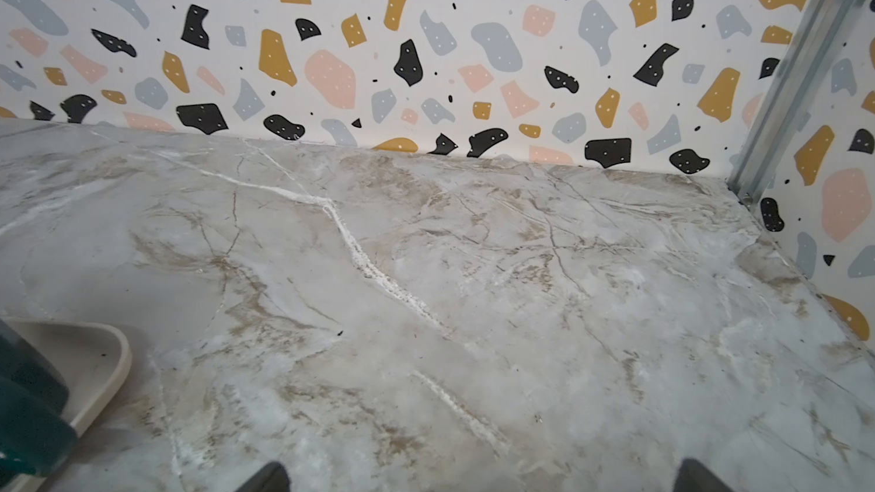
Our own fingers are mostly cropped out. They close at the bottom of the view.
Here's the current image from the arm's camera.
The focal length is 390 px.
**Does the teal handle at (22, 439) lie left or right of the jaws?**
Left.

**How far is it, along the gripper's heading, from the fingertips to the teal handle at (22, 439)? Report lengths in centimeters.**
4.5 centimeters.

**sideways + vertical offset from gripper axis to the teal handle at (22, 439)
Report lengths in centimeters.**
17.4 centimeters left; 3.8 centimeters down.

